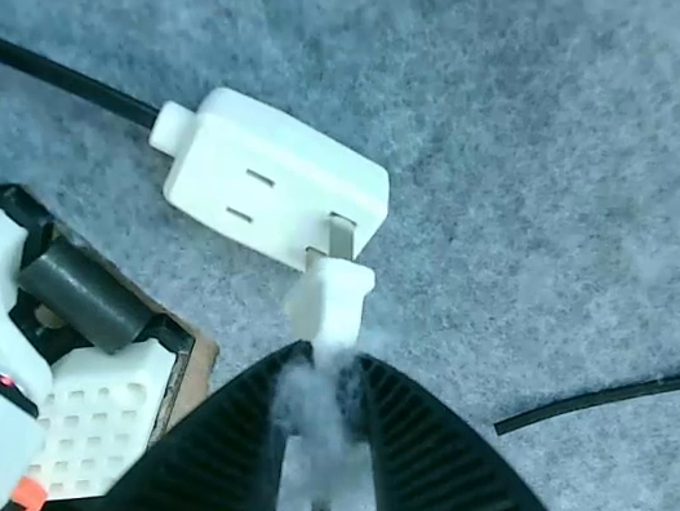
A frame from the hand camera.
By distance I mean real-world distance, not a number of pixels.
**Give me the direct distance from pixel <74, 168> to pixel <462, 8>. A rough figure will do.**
about 10 centimetres

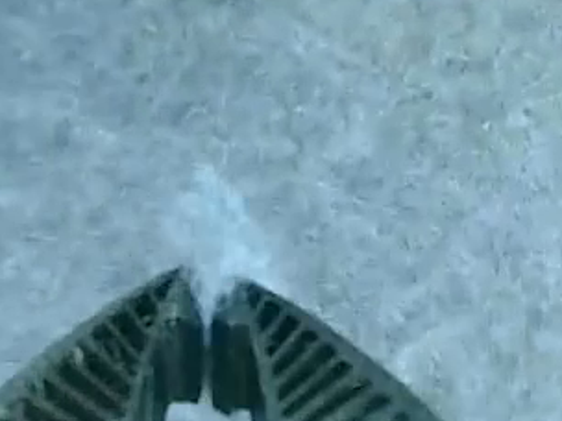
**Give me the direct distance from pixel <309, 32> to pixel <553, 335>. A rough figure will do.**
about 12 centimetres

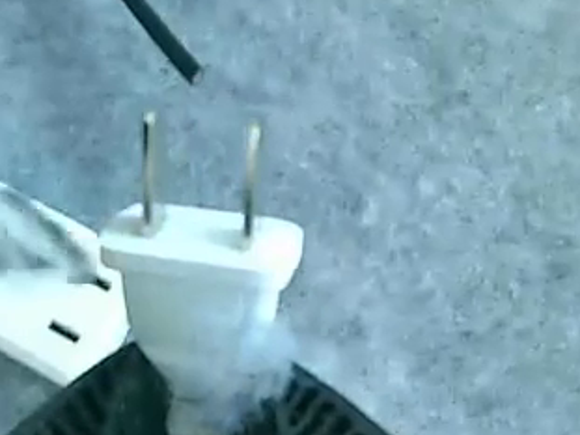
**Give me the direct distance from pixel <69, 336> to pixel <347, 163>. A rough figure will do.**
about 8 centimetres

